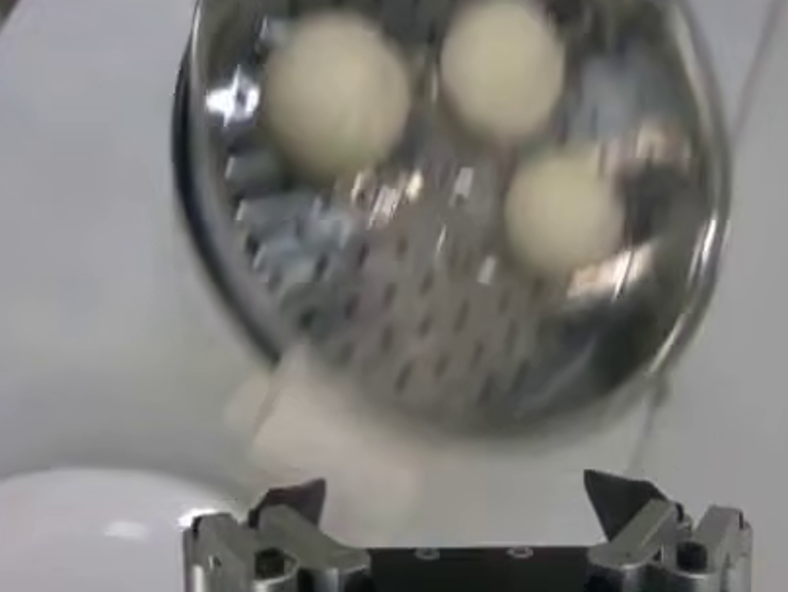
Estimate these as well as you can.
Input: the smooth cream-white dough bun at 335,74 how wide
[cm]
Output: ~7.0 cm
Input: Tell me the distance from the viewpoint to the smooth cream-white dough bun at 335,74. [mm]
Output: ~300 mm
